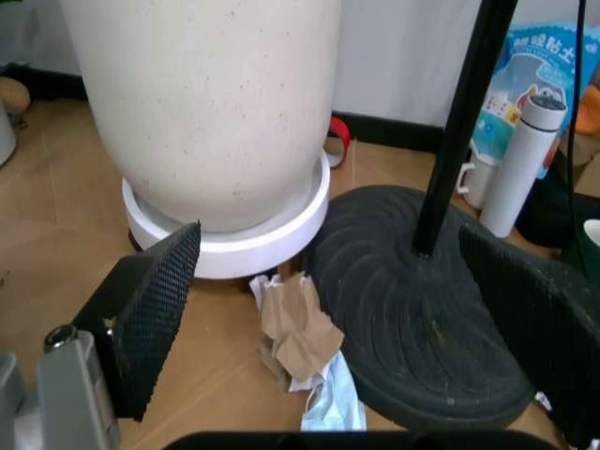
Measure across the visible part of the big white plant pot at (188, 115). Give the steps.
Physical size ≈ 33.4 cm
Endpoints: (94, 115), (330, 115)
Size in pixels = 330 − 94 = 236 px
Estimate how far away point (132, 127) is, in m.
0.384
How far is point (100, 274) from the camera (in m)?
0.559
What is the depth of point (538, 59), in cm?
64.7
